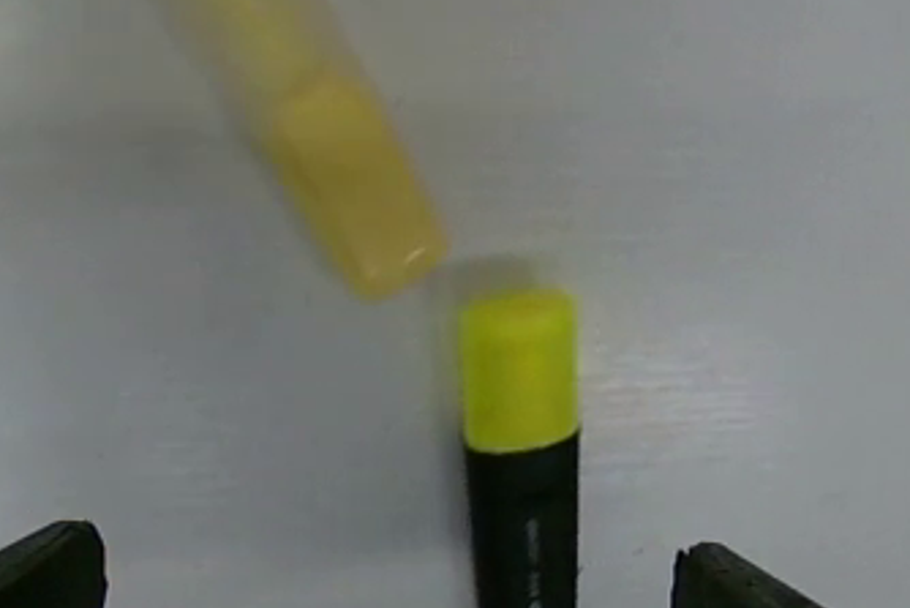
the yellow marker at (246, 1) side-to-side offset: left by 2.7 cm
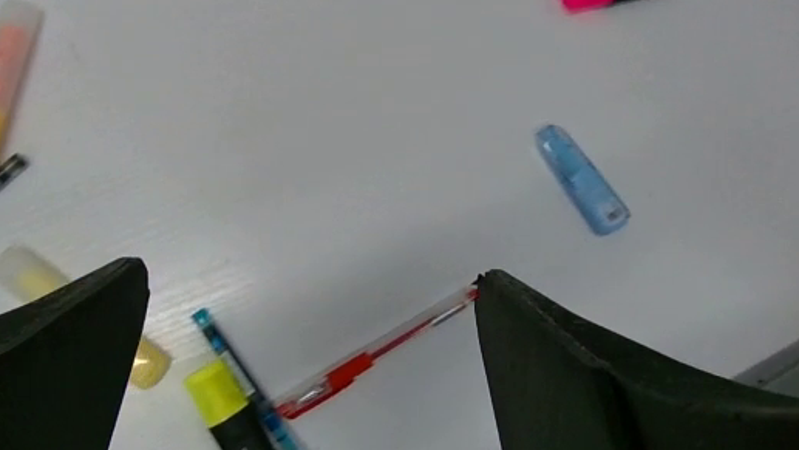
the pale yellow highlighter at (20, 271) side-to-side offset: left by 18.0 cm
